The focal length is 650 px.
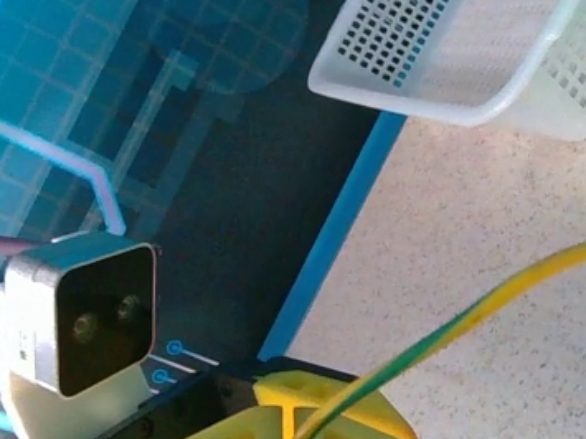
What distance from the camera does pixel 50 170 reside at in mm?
649

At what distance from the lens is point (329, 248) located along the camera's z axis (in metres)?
0.726

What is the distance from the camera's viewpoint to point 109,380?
0.219 m

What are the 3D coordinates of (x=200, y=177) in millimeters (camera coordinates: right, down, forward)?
(-101, -46, 704)

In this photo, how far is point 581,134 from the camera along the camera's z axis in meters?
0.445

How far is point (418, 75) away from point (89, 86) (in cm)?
34.1

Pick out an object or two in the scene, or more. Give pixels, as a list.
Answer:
- yellow-green cable [545,271]

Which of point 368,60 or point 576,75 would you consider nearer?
point 576,75

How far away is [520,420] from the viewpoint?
15.94 inches

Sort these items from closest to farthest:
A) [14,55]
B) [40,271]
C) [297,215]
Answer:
[40,271], [14,55], [297,215]

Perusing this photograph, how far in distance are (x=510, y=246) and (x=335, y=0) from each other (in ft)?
1.247

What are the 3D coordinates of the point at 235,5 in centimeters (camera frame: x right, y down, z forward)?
(-6.2, -22.9, 68.4)

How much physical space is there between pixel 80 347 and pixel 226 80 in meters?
0.537

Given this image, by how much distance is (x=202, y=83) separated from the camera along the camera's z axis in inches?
27.01

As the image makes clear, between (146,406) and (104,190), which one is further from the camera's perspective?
(104,190)

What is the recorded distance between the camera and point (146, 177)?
26.90 inches

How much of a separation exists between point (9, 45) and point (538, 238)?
508 millimetres

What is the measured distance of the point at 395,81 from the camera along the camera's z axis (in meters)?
0.691
